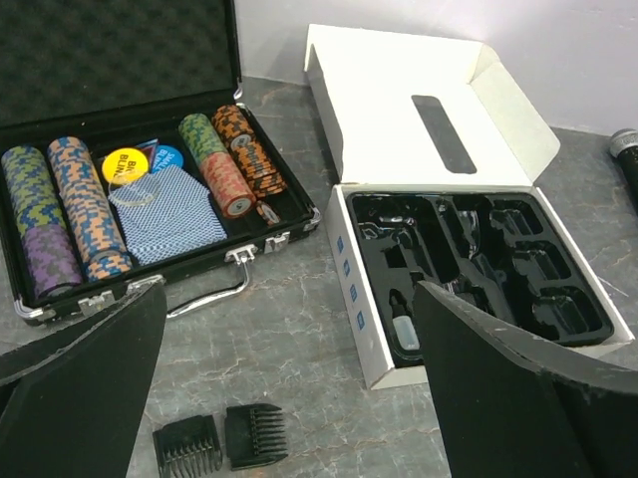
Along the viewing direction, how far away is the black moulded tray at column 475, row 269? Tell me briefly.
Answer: 18 inches.
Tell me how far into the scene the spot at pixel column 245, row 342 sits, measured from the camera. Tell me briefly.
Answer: About 16 inches from the camera.
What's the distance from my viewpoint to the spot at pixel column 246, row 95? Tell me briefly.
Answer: I'd estimate 24 inches.
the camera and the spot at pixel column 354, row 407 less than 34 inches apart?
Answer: yes
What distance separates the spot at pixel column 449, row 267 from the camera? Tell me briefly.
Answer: About 18 inches from the camera.
